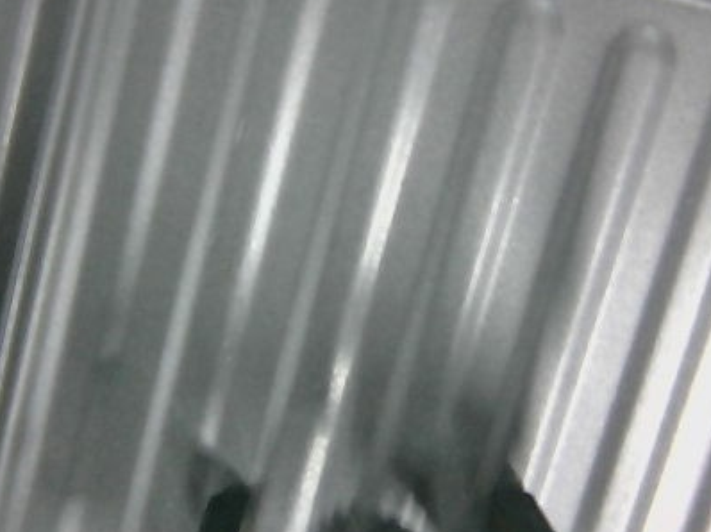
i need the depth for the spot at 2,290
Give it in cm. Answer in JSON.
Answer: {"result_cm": 14.0}
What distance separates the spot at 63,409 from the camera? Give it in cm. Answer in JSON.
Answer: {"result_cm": 14.5}
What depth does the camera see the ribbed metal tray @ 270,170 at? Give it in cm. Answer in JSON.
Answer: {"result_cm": 14.3}
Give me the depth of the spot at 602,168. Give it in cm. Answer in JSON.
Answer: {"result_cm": 14.8}
